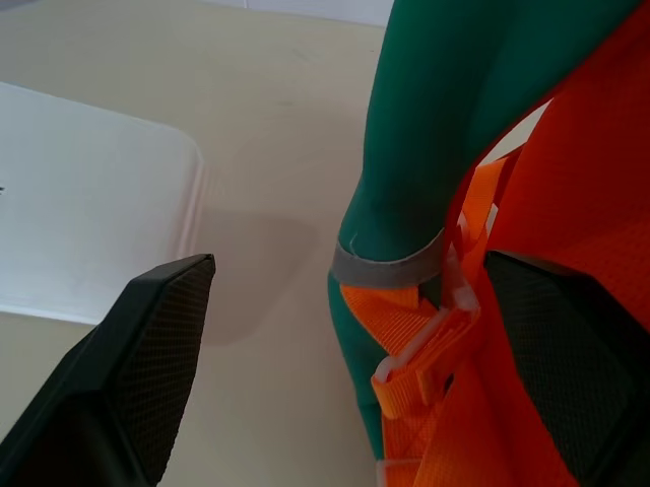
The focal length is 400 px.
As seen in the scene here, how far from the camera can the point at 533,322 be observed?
82 millimetres

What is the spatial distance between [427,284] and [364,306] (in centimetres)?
2.0

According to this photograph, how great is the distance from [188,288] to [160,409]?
0.024 metres

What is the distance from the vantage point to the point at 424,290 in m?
0.118

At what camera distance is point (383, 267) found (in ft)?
0.377

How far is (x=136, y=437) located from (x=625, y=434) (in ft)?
0.245

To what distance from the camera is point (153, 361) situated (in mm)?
67

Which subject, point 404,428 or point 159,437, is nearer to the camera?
point 159,437

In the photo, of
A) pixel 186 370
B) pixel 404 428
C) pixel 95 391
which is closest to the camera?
pixel 95 391

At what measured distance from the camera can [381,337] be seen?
11.8cm

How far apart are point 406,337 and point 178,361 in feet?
0.212

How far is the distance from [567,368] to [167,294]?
74 millimetres

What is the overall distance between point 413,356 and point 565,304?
4.9 centimetres

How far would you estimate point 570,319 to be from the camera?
7.0cm

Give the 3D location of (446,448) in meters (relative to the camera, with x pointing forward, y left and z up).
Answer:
(0.110, -0.035, -0.057)

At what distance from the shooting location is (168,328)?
0.236 ft

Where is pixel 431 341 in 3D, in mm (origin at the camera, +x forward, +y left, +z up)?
(113, -32, -28)

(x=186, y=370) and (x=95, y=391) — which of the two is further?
(x=186, y=370)

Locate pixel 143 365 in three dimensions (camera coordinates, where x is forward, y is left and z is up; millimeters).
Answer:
(64, 28, -20)

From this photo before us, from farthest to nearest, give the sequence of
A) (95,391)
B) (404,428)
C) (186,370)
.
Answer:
1. (404,428)
2. (186,370)
3. (95,391)

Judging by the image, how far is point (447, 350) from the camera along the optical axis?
0.372ft

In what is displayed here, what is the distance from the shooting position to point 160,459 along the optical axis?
7.0cm
